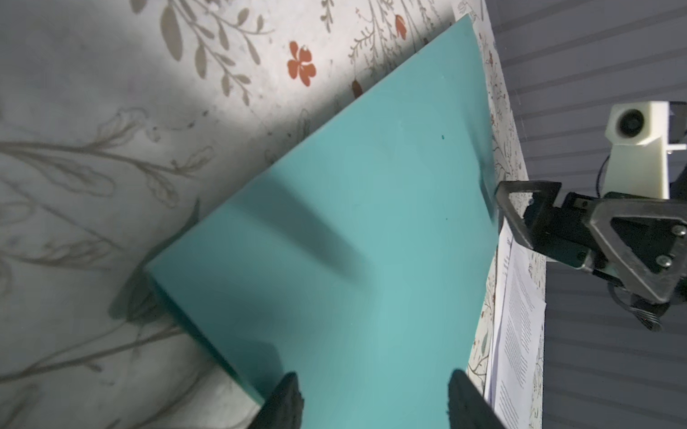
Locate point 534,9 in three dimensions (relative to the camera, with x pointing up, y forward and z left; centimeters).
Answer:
(26.6, 39.7, -26.6)

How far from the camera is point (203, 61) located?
0.101 metres

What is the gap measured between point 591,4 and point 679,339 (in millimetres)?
700

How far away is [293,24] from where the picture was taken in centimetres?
12.9

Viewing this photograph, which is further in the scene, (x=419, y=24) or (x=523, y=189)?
(x=523, y=189)

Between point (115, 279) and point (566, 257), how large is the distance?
12.12 inches

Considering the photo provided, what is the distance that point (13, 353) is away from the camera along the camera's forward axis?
0.070 metres

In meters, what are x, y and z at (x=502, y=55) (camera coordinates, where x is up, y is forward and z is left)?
(0.237, 0.462, -0.255)

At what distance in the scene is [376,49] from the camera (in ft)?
0.578

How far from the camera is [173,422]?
9.0 cm

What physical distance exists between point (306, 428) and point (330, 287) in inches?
1.93

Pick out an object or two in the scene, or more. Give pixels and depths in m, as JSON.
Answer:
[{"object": "files", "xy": [518, 318], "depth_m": 0.450}]

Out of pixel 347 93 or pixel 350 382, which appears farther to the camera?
pixel 347 93

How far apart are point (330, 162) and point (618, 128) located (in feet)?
0.872

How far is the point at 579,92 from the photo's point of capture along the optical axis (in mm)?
461

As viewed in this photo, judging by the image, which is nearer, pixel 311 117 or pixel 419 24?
pixel 311 117

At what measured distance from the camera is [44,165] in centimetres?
7.4

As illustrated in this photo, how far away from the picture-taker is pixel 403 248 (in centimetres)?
16.3
